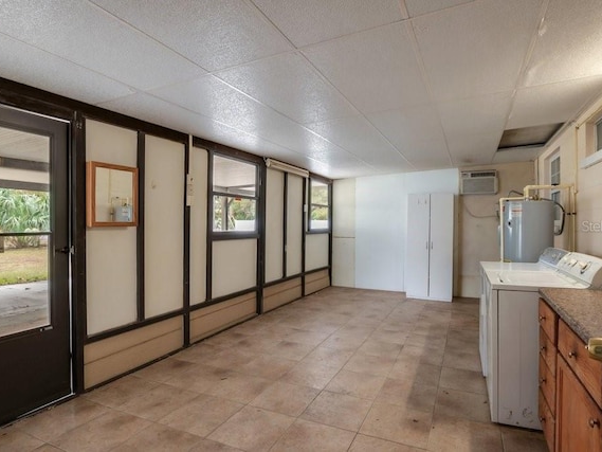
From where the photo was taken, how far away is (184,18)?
5.25 feet

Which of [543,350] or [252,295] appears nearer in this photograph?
[543,350]

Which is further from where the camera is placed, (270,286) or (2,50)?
(270,286)

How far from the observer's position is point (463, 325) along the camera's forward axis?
440 cm

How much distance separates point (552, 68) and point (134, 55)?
263 centimetres

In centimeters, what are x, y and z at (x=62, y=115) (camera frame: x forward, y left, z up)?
(257, 184, 85)

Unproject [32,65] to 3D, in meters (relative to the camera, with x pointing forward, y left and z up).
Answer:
(2.07, 1.67, 1.00)

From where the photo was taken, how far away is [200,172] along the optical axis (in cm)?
389

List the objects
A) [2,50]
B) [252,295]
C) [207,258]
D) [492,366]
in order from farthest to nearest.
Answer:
[252,295] > [207,258] > [492,366] > [2,50]

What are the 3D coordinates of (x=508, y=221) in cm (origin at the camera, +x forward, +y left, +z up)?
(356, -227, 5)

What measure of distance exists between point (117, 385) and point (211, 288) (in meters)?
1.42

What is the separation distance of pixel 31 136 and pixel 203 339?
2.62m

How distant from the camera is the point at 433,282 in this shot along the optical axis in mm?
5887

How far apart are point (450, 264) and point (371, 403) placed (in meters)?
3.92

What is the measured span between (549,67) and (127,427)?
368cm

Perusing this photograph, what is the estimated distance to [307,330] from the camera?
168 inches

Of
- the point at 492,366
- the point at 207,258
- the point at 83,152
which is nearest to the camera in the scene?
the point at 492,366

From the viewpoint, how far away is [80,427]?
226 cm

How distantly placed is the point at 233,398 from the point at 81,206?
77.5 inches

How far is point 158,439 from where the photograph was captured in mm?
2135

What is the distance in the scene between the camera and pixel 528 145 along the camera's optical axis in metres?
4.54

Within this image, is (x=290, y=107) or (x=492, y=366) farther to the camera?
(x=290, y=107)

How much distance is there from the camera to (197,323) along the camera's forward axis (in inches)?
152
